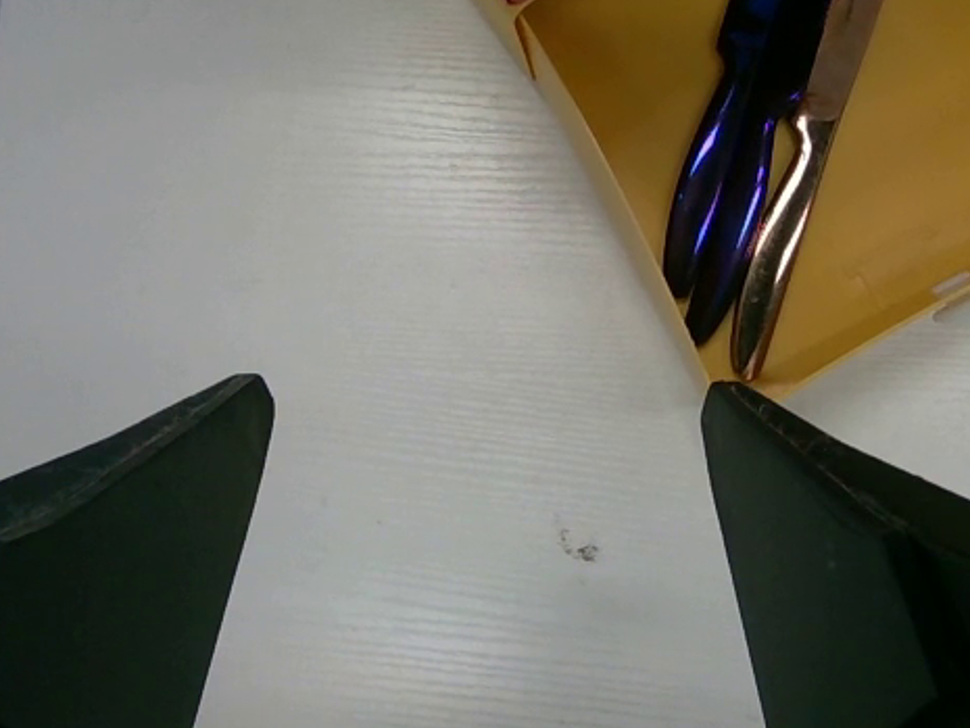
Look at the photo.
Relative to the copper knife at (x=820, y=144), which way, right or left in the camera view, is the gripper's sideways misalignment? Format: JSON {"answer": "left"}
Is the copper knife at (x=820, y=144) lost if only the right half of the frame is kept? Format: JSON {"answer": "no"}
